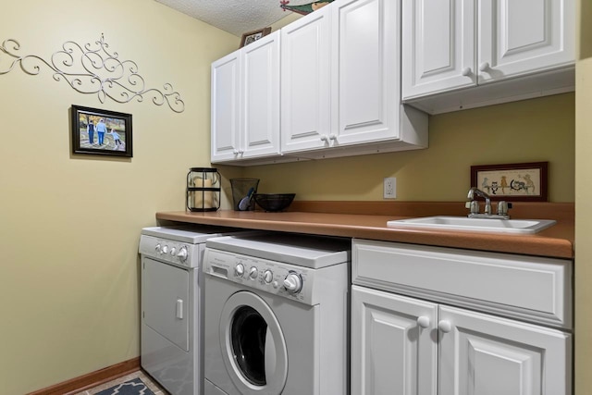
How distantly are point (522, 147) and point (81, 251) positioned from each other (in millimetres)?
2367

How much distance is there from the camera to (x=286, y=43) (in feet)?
6.32

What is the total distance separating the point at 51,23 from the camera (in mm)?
1770

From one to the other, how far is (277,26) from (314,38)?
81 centimetres

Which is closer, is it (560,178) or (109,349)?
(560,178)

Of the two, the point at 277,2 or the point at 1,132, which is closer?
the point at 1,132

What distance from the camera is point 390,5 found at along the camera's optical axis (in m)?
1.46

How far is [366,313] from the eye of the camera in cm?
114

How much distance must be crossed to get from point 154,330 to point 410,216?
162cm

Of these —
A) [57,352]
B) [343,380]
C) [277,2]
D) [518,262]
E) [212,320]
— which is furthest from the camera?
[277,2]

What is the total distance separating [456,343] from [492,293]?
0.63ft

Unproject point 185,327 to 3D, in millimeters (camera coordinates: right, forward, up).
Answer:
(-570, 1659, -668)

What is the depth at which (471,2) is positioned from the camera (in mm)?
1234

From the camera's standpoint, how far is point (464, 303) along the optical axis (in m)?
0.93

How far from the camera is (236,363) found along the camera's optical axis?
4.67ft

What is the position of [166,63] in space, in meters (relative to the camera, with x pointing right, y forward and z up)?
(-0.91, 2.26, 0.94)

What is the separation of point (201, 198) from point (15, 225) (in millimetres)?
1030

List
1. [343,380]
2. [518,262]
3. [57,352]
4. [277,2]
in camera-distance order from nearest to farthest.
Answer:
[518,262] < [343,380] < [57,352] < [277,2]

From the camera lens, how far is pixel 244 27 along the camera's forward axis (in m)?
2.54

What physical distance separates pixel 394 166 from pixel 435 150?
0.77ft

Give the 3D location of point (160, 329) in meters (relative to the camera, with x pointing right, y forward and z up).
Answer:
(-0.79, 1.87, -0.77)

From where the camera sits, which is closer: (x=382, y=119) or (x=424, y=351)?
(x=424, y=351)

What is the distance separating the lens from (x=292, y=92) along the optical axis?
190 cm
